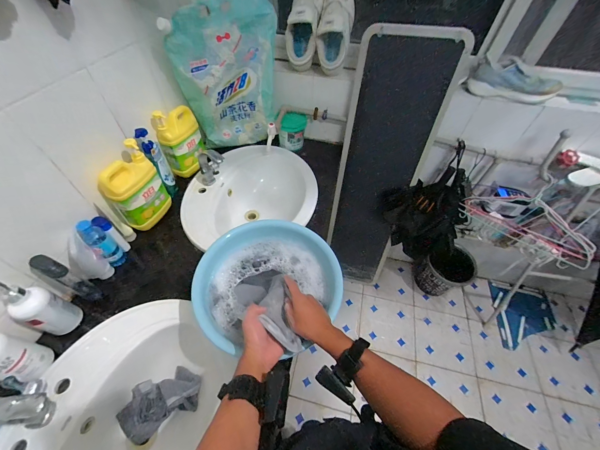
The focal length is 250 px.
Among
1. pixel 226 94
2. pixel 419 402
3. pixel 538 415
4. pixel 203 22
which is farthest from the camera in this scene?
pixel 538 415

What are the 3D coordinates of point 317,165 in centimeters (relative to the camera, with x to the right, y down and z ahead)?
(8.1, -27.7, 118.4)

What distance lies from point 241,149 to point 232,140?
0.417 feet

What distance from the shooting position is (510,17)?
2.500ft

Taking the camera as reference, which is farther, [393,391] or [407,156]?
[407,156]

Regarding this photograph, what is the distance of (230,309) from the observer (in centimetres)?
58.9

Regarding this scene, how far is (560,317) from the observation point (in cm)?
142.0

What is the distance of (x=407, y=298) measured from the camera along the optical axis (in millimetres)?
1515

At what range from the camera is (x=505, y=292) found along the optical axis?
1.51 metres

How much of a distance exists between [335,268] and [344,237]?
90.1 cm

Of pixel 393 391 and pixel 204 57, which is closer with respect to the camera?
pixel 393 391

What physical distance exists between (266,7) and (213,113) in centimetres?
36.6

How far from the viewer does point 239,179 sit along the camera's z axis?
3.204 feet

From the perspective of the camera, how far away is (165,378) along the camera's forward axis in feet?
2.15

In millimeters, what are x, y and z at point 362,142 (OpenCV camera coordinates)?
(312, -413, 1263)

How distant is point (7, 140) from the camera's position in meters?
0.48

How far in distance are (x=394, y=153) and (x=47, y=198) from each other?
116.9 centimetres

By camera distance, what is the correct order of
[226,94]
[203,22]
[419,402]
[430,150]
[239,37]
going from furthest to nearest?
[430,150] > [226,94] > [239,37] > [203,22] > [419,402]

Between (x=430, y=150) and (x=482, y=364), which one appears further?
(x=482, y=364)

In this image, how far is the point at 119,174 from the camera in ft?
2.17

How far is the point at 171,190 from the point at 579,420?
197.1 cm

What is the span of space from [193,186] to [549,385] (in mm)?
1835

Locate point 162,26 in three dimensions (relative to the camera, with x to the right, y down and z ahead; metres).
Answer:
(-0.361, -0.519, 0.666)
